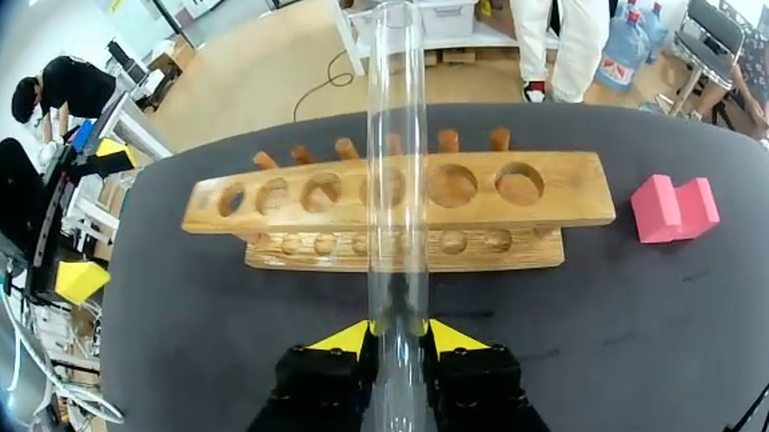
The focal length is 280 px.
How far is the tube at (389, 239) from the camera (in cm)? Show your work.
True span ≈ 2.0 cm
Edge pixels: (369, 240), (426, 239)
Span in pixels = √((426 − 369)² + (240 − 239)²) = 57 px
Depth = focal length × true span ÷ span in pixels = 280 × 2.0 ÷ 57 = 9.8 cm
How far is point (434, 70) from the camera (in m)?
1.354
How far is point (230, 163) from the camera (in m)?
0.267
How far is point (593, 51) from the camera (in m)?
0.763
